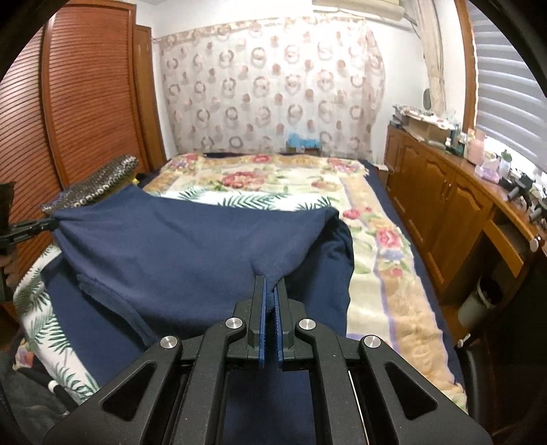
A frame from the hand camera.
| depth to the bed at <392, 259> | 2.0 ft |
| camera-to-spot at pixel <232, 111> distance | 6.2 ft |
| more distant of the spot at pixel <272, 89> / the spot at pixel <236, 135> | The spot at pixel <236, 135> |
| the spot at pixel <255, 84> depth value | 5.6 ft |
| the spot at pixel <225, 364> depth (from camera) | 0.2 ft |
